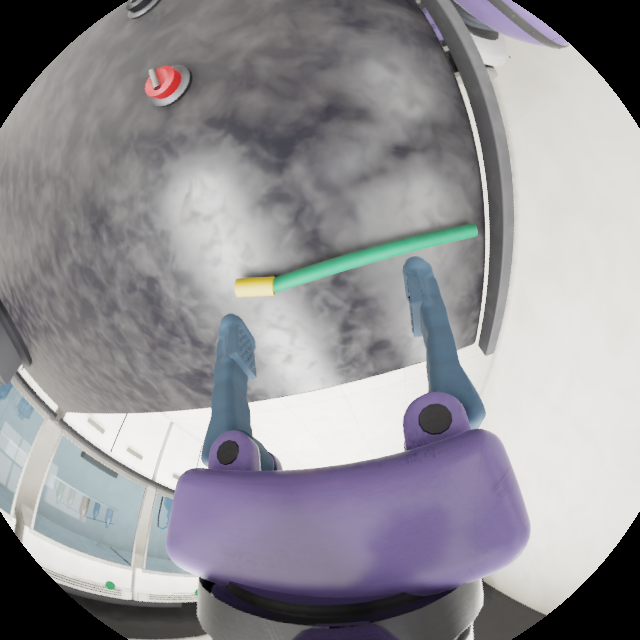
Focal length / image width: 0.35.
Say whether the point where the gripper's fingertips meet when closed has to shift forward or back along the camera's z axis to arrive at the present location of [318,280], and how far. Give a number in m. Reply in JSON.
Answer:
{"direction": "forward", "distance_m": 0.114}

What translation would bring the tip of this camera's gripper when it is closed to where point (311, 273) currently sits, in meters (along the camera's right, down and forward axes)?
(-0.010, -0.037, 0.090)

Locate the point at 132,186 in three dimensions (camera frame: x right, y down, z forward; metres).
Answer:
(-0.216, -0.154, 0.162)

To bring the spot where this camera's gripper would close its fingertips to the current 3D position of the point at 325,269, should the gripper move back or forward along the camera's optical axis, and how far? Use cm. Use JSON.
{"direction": "forward", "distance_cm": 8.8}

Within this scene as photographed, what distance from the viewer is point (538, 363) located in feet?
3.731

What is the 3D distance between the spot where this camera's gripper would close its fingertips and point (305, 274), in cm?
9.9

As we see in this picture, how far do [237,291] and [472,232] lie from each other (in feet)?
0.883

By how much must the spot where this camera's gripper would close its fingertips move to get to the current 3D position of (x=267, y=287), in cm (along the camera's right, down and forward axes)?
(-5.6, -2.4, 9.4)

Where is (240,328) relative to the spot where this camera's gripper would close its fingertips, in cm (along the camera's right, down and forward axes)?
(-4.9, 1.5, -0.5)

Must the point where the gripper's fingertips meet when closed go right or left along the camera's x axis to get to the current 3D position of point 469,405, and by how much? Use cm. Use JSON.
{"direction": "right", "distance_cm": 4.1}

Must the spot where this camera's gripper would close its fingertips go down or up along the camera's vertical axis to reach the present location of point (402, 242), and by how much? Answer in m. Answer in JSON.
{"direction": "up", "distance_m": 0.069}

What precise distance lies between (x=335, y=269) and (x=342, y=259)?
0.49 inches

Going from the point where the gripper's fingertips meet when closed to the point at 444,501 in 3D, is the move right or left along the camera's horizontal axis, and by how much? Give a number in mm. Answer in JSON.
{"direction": "right", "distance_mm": 20}

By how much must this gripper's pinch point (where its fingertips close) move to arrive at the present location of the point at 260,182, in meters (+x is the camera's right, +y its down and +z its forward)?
(-0.059, -0.122, 0.048)

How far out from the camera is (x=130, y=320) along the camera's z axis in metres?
0.271

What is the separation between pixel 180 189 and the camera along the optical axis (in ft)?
0.579

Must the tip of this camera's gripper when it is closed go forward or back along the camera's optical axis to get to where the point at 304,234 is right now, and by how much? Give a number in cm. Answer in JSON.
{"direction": "forward", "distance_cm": 8.2}

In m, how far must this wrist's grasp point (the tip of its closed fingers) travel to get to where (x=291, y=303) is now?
0.136

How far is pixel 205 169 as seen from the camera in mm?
168
